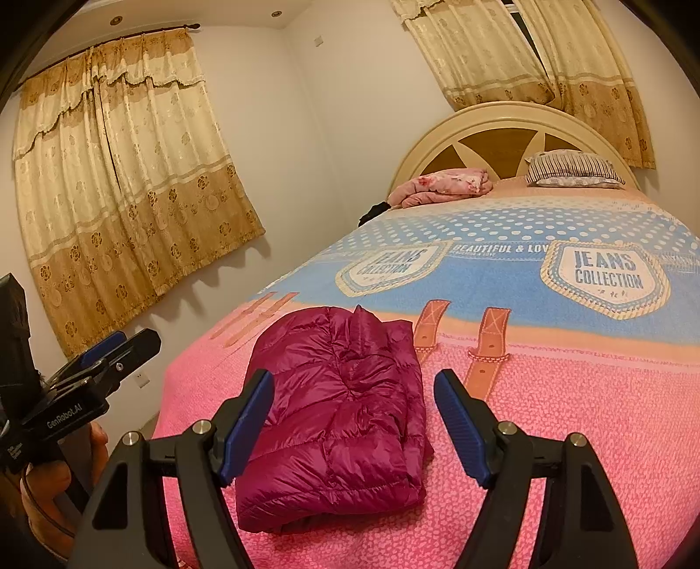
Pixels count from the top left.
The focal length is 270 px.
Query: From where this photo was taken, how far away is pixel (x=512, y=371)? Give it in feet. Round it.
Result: Estimated at 1 ft.
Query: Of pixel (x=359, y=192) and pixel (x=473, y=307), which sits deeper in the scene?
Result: Looks like pixel (x=359, y=192).
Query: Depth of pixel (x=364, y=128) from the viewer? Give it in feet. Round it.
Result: Close to 6 ft.
